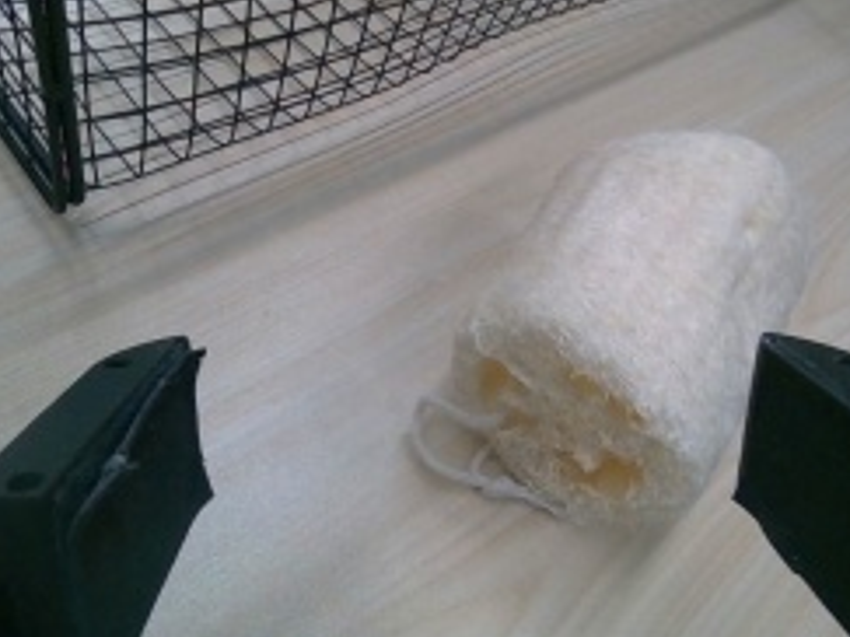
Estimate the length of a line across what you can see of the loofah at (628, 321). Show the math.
True size ≈ 9.6 cm
Opposite edges: (530, 505), (729, 136)
Size in pixels = √((729 - 530)² + (505 - 136)²) = 419 px
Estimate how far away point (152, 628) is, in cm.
14.6
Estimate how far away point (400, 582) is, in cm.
16.3
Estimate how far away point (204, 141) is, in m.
0.216
